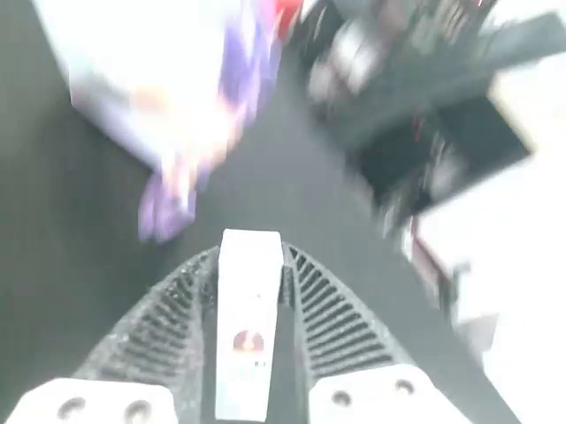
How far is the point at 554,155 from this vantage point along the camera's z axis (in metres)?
1.56

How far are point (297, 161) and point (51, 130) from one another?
231 millimetres

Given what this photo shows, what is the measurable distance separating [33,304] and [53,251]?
0.112ft

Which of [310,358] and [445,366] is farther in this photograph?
[445,366]

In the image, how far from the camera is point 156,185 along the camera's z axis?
311mm

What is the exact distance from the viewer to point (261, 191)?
1.233 feet

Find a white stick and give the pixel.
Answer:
(248, 326)

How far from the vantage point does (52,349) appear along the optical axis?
224 millimetres

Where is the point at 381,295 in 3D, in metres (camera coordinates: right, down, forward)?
(0.104, 0.089, 0.404)

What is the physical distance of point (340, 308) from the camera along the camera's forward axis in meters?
0.11

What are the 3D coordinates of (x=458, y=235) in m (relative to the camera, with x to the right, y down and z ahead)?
(0.820, 0.130, 1.830)

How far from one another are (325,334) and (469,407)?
0.38m

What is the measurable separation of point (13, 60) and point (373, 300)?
0.36 meters

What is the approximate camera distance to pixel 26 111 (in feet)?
0.93

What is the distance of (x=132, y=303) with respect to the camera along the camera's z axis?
0.26 metres

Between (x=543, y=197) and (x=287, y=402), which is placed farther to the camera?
(x=543, y=197)

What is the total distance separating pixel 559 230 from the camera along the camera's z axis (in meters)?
1.54
